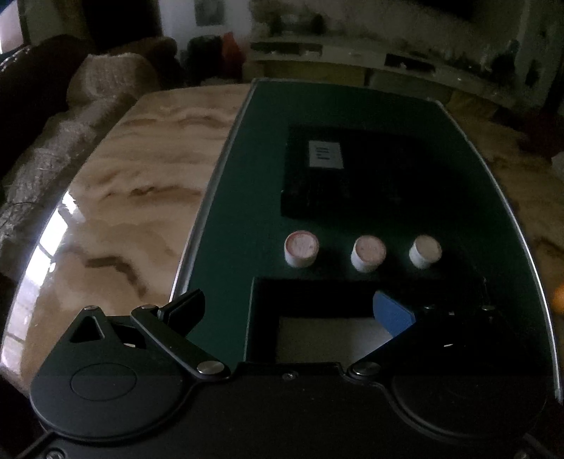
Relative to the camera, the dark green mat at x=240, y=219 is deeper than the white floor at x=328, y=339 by 99 mm.
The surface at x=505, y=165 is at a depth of 501 mm.
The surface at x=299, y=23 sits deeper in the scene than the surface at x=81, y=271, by 1124 mm.
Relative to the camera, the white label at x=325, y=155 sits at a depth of 370 mm.
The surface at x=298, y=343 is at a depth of 256 mm.
